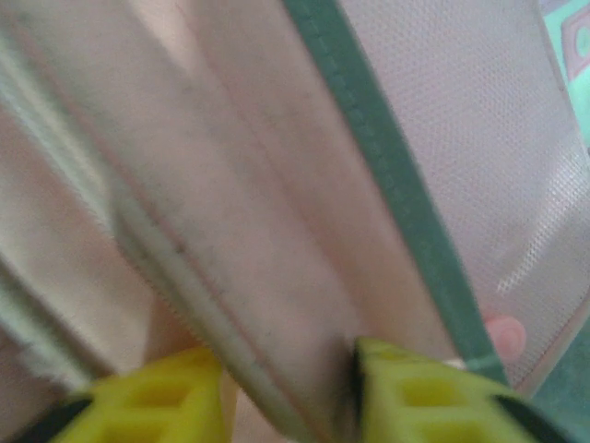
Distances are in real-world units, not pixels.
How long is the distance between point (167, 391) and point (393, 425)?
0.04 meters

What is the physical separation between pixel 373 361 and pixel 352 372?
0.01 m

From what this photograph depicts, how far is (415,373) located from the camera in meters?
0.07

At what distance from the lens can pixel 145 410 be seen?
2.40 inches

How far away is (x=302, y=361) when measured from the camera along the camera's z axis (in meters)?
0.08

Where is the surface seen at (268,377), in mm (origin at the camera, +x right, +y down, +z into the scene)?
(-4, 32, 74)

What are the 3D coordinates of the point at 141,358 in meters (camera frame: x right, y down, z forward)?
(-0.034, 0.031, 0.083)

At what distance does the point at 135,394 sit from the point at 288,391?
0.03 m

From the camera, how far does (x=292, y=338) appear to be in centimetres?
7.8

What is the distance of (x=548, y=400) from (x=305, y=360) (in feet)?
1.39

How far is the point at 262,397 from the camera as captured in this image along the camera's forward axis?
0.244ft

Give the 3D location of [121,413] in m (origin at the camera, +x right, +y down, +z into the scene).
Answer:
(-0.029, 0.032, 0.061)

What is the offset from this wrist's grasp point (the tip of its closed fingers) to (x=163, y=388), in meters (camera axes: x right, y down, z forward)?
(-0.026, -0.002, -0.022)

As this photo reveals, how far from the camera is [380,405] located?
0.06 m

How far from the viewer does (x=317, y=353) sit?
81 mm

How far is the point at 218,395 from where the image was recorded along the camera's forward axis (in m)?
0.07

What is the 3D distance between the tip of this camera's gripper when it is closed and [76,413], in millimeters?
50

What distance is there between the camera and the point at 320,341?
0.08 metres

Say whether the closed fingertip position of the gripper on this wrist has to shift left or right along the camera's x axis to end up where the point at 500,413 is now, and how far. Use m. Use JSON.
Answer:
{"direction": "right", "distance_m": 0.032}
